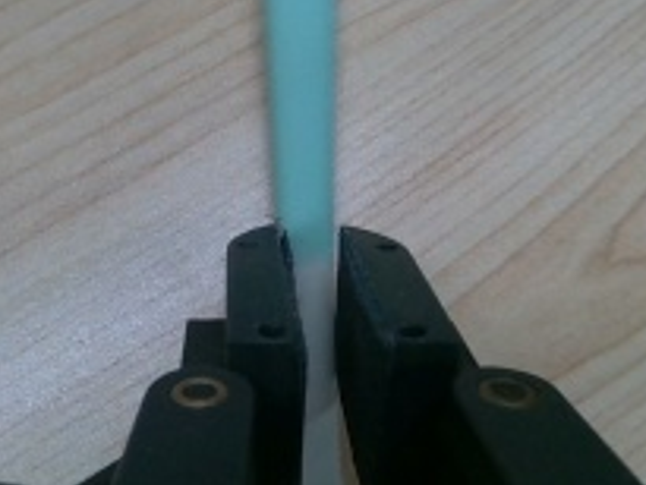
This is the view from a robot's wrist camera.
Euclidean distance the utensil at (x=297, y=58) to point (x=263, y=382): 3 inches.
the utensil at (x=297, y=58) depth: 5 inches.
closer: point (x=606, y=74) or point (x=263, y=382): Point (x=263, y=382).
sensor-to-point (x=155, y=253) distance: 5 inches.
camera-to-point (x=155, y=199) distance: 5 inches.
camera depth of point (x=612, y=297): 5 inches.
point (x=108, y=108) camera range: 5 inches.
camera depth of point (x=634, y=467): 5 inches.
